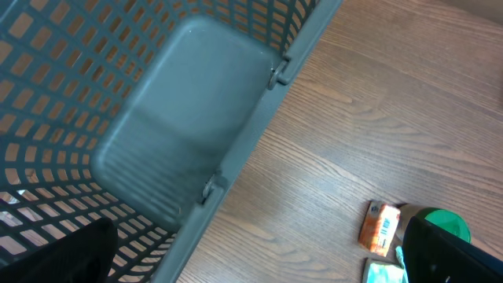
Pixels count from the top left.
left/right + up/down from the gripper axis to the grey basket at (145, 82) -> left: 19.5 cm, down: 3.5 cm
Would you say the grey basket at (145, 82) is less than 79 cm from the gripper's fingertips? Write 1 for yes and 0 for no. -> 1
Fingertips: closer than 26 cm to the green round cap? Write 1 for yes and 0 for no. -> 0
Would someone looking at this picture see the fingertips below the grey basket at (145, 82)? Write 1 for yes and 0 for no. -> 1
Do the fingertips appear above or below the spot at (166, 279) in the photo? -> above
